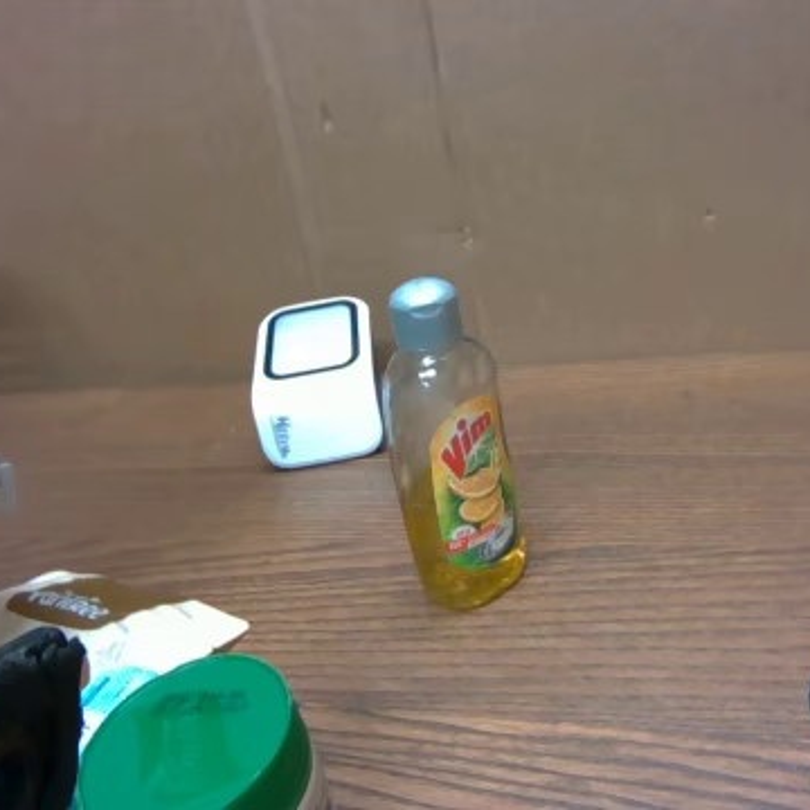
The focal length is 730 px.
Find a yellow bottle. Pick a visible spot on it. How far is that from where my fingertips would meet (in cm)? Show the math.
Where the fingertips would meet: pixel (464, 670), depth ~ 9.5 cm
Yellow bottle: pixel (439, 381), depth ~ 33.0 cm
Forward = object depth - fingertip depth = 33.0 - 9.5 = 23.5 cm
Right of the fingertips ~ -1.1 cm
Down from the fingertips ~ -4.4 cm
Distance = sqrt(forward**2 + right**2 + down**2) = sqrt(23.5**2 + (-1.1)**2 + (-4.4)**2) = 23.9 cm
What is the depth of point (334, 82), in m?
0.57
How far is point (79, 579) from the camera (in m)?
0.44
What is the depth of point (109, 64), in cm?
61.1
